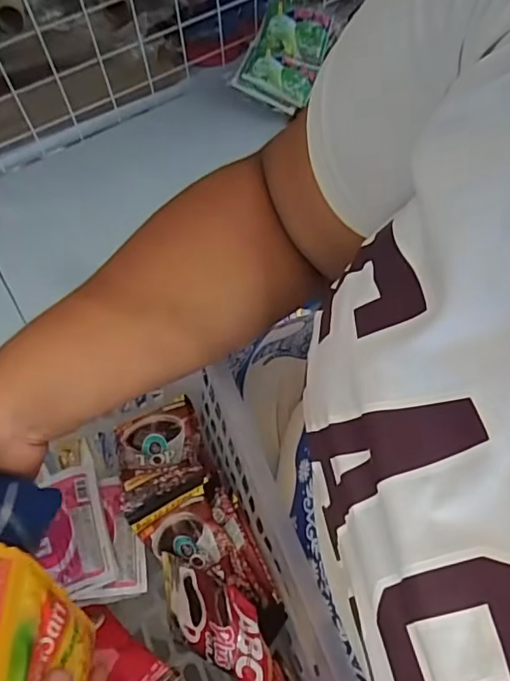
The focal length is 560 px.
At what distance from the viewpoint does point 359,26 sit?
29.4 cm

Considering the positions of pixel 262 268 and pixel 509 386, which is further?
pixel 262 268

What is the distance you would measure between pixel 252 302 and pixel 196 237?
5.2 cm

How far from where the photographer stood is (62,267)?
104.2cm

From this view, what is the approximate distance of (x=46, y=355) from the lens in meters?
0.317

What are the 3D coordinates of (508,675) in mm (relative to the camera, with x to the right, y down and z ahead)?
(77, 101, 161)

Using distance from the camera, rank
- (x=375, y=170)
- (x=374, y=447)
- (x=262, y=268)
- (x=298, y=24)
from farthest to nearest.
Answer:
1. (x=298, y=24)
2. (x=262, y=268)
3. (x=375, y=170)
4. (x=374, y=447)

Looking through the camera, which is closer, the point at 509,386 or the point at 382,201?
the point at 509,386

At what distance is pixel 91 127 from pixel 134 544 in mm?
671

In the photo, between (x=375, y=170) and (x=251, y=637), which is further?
(x=251, y=637)

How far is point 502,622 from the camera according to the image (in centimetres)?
17.0

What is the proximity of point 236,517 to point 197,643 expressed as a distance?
0.098 m

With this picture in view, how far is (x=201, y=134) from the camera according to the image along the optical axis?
0.957 m

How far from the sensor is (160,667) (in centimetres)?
39.3

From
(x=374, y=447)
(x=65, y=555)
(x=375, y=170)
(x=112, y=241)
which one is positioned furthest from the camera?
(x=112, y=241)

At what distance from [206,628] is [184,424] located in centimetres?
15.8

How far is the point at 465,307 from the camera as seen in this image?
188 millimetres

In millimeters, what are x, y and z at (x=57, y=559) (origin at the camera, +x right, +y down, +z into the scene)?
(-144, 160, 402)

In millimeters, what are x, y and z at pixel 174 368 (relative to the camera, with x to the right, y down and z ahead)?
(-51, 18, 352)

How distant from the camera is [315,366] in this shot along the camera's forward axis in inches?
10.83

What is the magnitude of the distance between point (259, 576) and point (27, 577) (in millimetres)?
163

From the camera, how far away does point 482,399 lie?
18.2 centimetres

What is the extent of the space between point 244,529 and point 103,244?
2.605 ft
